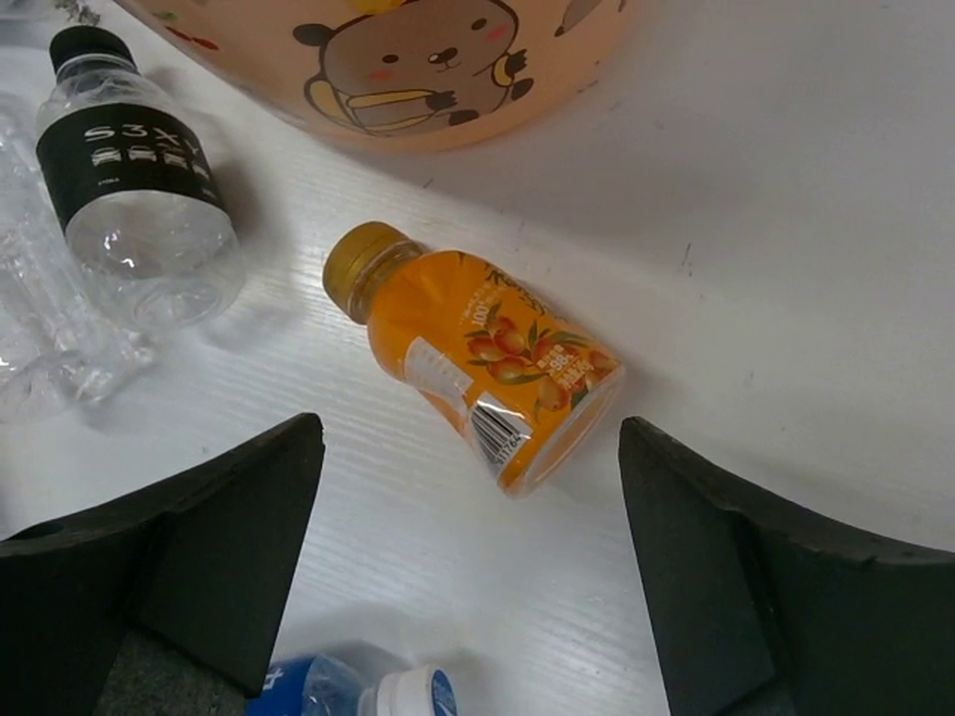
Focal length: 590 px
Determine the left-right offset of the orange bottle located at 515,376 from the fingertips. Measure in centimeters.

Around 1.3 cm right.

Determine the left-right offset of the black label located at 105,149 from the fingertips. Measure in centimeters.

Around 14.0 cm left.

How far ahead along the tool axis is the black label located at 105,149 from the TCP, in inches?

It's 4.6 in.

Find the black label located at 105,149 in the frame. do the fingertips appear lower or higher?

The fingertips are lower in the frame.

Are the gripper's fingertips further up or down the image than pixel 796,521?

The gripper's fingertips are further up in the image.

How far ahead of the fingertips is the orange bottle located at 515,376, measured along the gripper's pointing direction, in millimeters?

The orange bottle located at 515,376 is 33 mm ahead.

